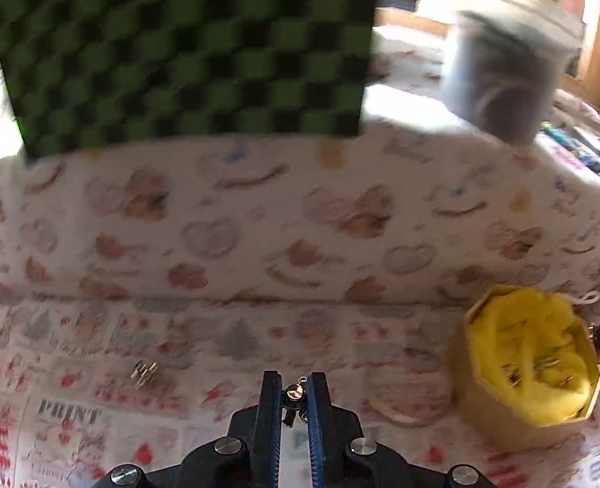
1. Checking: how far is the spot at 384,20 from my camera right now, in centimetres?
I'd estimate 24.0 centimetres.
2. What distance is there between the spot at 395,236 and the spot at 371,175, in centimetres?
Looks like 4.8 centimetres.
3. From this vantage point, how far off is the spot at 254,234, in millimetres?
Roughly 204 millimetres.
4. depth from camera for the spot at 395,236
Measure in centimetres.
Close to 20.6 centimetres.
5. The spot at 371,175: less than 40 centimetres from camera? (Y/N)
Y
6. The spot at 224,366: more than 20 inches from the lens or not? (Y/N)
N
